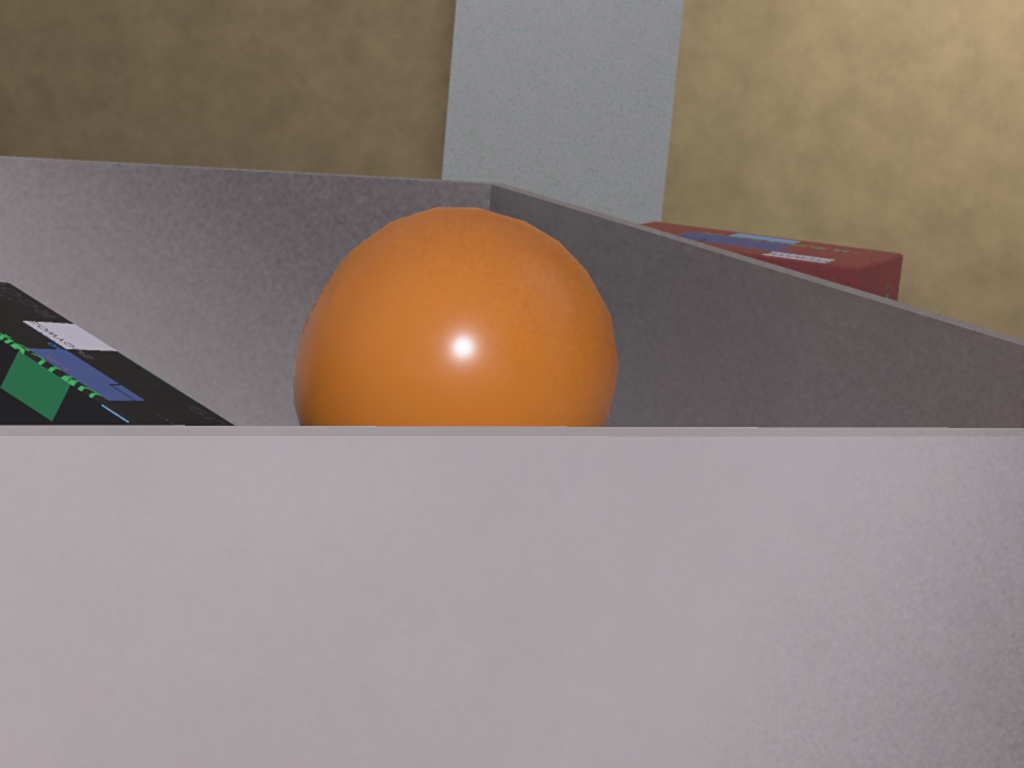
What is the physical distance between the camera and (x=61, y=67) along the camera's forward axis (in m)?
3.59

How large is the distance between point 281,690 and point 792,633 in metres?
0.08

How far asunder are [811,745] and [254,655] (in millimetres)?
91

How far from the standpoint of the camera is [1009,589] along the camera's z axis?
31.4cm

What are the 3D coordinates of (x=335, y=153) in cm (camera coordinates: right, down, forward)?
(-31.1, -40.6, 351.4)

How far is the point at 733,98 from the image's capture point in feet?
11.03

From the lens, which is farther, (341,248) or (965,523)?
(341,248)

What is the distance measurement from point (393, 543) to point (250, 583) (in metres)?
0.02

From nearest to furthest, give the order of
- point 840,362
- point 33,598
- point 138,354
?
1. point 33,598
2. point 840,362
3. point 138,354

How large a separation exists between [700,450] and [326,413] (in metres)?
0.18

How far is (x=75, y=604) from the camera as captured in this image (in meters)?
0.26

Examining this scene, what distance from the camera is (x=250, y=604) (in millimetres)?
266

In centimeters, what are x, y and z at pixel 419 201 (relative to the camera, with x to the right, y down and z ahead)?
(-3.1, -6.0, 66.2)

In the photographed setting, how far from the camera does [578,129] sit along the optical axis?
7.725 feet

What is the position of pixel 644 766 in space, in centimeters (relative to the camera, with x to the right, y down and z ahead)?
(2.0, 5.6, 29.5)

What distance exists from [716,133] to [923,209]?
0.37 meters

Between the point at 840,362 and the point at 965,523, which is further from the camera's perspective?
the point at 840,362

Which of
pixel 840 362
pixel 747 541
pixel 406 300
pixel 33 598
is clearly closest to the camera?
pixel 33 598

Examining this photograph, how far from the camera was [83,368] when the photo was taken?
460 millimetres

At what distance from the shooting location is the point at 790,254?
2.107 ft

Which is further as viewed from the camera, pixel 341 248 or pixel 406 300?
pixel 341 248

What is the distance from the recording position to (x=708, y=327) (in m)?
0.53

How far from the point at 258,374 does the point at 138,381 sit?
178 mm
